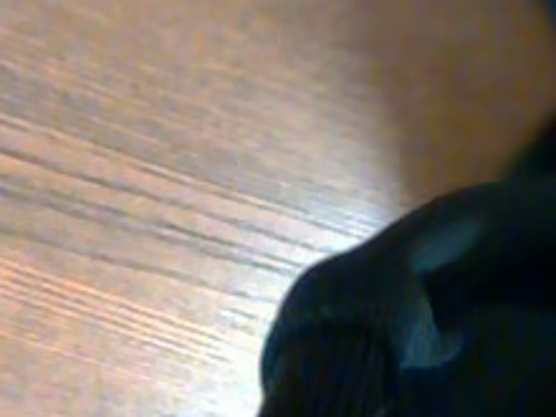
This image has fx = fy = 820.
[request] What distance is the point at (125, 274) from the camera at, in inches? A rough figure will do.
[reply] That's 9 inches.
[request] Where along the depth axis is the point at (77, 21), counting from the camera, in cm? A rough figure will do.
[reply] The depth is 20 centimetres.
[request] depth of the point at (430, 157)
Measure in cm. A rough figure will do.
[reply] Around 22 centimetres.
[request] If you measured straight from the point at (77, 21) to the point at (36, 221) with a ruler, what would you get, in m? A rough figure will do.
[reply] The distance is about 0.05 metres.
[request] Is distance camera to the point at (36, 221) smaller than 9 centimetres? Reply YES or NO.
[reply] NO
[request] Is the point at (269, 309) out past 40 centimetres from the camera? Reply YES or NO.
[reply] NO
